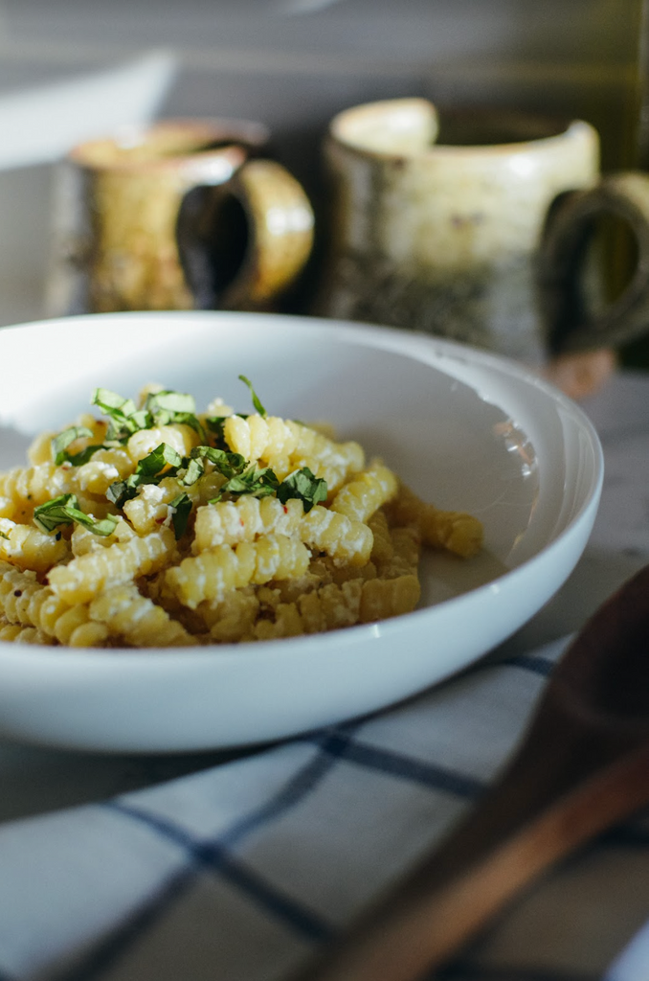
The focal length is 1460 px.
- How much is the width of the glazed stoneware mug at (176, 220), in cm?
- around 8 cm
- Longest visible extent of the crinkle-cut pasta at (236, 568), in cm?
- around 4 cm
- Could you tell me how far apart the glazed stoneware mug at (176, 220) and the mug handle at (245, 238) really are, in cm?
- around 3 cm
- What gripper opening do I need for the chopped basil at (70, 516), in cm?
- around 1 cm
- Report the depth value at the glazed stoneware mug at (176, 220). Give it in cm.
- around 63 cm
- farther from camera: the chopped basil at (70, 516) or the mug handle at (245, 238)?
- the mug handle
